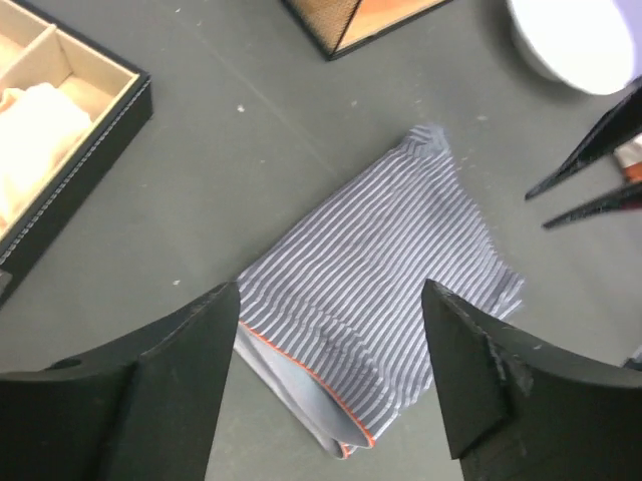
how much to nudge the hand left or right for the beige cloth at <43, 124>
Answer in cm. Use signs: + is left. 17.4
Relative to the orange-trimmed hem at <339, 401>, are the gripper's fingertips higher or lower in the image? higher
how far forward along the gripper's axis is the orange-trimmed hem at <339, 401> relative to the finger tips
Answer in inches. 0.4
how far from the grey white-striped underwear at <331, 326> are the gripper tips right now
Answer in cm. 17.3
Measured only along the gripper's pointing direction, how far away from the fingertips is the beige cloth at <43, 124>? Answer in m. 0.122
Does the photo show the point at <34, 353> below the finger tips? yes
